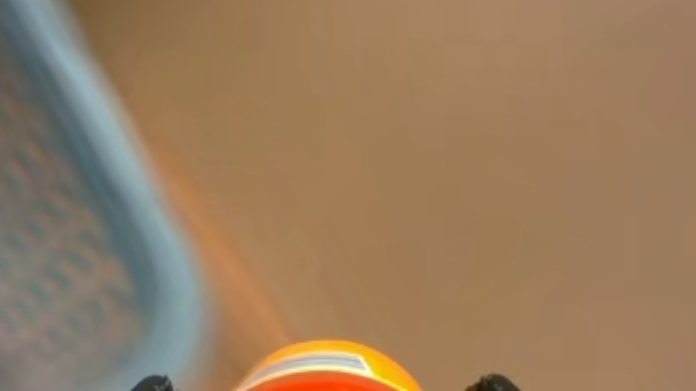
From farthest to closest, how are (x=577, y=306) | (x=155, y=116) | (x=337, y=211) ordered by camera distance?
1. (x=155, y=116)
2. (x=337, y=211)
3. (x=577, y=306)

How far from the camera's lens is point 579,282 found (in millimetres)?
564

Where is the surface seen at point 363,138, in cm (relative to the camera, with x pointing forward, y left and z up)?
(61.5, -1.6, 5.8)

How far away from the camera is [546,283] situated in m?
0.58

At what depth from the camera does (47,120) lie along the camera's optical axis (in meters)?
0.34

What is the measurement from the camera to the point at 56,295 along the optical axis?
14.33 inches

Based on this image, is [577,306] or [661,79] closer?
[661,79]

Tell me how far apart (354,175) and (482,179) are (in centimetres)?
13.4

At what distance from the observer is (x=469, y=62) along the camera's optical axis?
548mm

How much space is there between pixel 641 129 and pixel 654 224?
84 mm

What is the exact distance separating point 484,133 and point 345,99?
143 millimetres

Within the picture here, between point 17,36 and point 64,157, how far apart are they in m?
0.07

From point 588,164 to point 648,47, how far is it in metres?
0.11

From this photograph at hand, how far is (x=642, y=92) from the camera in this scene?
498mm

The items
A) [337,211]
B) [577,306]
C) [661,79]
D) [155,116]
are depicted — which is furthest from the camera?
[155,116]

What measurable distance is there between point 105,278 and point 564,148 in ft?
1.29

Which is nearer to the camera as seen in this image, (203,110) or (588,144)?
(588,144)

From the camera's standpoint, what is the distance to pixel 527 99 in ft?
1.76

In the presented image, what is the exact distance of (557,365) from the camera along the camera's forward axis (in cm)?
59.5

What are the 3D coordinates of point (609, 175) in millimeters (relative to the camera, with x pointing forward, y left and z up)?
(528, -226, 17)

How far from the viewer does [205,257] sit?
0.72m

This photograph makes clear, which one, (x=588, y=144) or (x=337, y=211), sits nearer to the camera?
(x=588, y=144)

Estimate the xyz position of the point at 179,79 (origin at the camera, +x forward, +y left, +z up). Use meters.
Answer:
(0.689, 0.194, 0.134)
